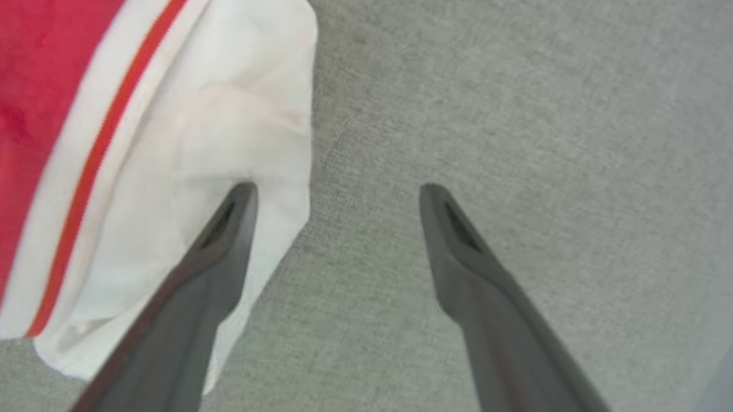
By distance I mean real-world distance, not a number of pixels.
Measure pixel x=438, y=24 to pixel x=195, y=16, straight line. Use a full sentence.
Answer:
A string stretched from pixel x=438, y=24 to pixel x=195, y=16 would measure 7.4 cm.
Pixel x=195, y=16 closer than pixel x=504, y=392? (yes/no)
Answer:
no
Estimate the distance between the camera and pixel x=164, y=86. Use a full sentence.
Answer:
The depth of pixel x=164, y=86 is 10.7 cm.
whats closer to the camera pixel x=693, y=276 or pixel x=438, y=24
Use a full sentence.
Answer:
Looking at pixel x=693, y=276 and pixel x=438, y=24, the camera sits closer to pixel x=438, y=24.
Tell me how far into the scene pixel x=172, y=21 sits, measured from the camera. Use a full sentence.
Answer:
The depth of pixel x=172, y=21 is 9.9 cm.
